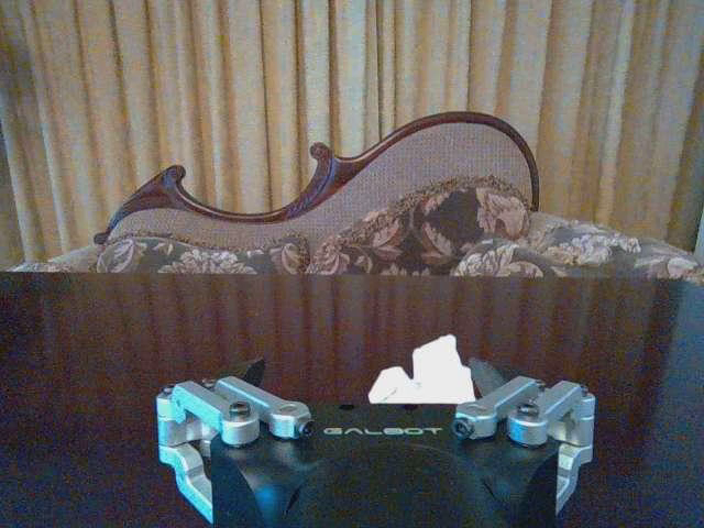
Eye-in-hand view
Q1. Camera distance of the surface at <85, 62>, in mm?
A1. 2069 millimeters

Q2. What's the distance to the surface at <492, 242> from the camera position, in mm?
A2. 1079 millimeters

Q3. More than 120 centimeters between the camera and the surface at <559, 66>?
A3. yes

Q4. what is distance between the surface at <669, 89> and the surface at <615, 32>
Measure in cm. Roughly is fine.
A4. 39 centimeters

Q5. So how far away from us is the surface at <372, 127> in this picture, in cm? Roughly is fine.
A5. 208 centimeters

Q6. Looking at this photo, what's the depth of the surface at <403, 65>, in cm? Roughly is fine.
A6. 203 centimeters

